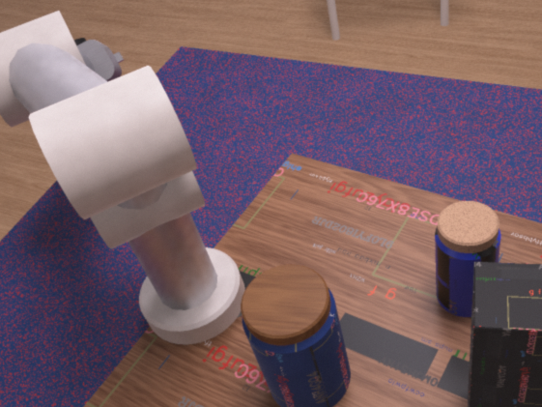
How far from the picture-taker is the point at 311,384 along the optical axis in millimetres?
576

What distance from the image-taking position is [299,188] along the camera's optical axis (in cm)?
85.2

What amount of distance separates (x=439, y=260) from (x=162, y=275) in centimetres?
28.2

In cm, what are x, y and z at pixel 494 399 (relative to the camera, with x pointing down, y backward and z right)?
(15.6, -49.0, 17.7)

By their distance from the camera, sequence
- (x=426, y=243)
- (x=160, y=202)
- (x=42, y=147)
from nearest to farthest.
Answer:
(x=42, y=147)
(x=160, y=202)
(x=426, y=243)

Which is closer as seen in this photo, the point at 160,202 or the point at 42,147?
the point at 42,147

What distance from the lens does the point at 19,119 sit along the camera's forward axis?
68.0 centimetres

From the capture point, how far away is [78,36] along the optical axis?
266.1 cm

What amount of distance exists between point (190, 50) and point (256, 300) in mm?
714

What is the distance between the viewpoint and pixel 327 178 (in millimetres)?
855

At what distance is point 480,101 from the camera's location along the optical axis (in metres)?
0.905

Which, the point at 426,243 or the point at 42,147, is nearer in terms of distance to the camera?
the point at 42,147

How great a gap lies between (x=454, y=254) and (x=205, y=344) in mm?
294

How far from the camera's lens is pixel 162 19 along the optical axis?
2621mm

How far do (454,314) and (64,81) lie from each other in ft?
1.454

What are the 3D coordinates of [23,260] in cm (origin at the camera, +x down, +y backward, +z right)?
(7.7, -86.8, -33.0)

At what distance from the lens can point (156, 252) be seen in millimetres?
635

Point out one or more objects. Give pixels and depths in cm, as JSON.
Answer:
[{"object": "jar", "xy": [297, 338], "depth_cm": 52.8}]
